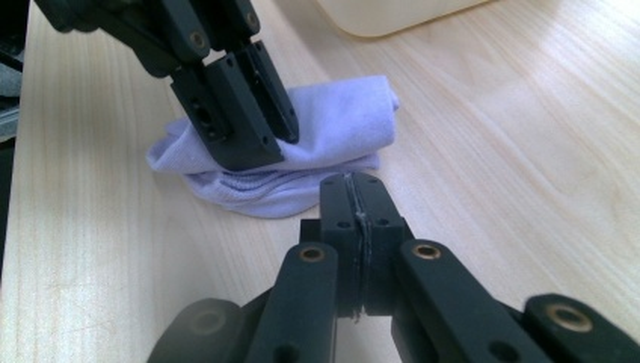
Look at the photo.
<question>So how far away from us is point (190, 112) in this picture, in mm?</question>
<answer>About 103 mm.</answer>
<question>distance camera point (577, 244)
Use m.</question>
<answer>Its depth is about 0.129 m.</answer>
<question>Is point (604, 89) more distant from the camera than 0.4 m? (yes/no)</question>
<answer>no</answer>
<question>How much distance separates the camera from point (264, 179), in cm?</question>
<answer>Point (264, 179) sits about 13.5 cm away.</answer>
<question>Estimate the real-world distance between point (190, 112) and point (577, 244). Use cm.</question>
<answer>It's about 15.3 cm.</answer>
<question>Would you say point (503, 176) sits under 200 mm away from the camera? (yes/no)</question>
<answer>yes</answer>
